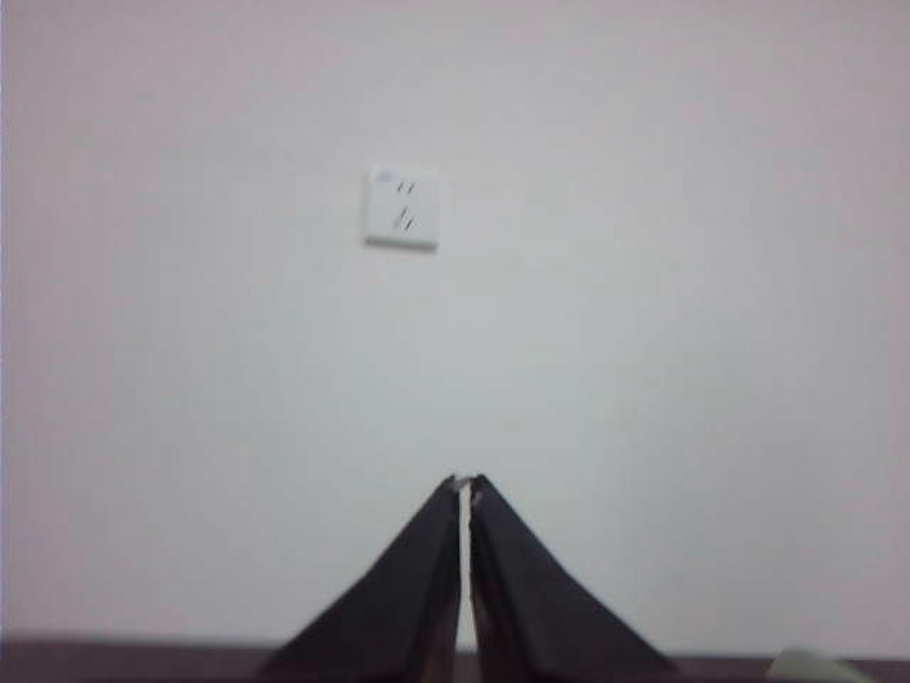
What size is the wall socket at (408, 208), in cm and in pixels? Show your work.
True span ≈ 9.0 cm
Edges: (361, 203), (439, 212)
Span in the image = sqrt((439 - 361)^2 + (212 - 203)^2) = 79 px
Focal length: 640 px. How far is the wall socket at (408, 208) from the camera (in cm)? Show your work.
Depth = focal length * true span / span in the image = 640 * 9.0 / 79 = 72.9 cm
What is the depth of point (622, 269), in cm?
79.7
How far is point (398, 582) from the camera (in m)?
0.085
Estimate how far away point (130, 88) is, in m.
0.700
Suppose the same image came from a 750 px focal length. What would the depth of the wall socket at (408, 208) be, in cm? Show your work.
Depth = focal length * true span / span in the image = 750 * 9.0 / 79 = 85.4 cm
